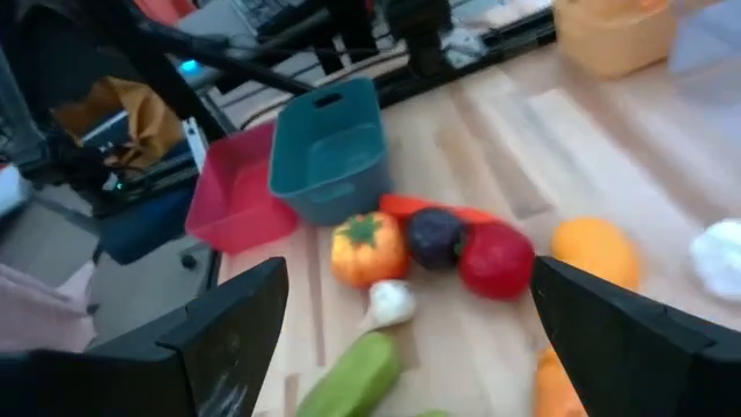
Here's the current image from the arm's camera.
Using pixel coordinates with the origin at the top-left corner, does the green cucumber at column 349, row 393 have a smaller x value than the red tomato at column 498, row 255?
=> Yes.
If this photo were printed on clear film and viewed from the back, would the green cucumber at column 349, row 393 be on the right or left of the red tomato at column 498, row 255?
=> Right.
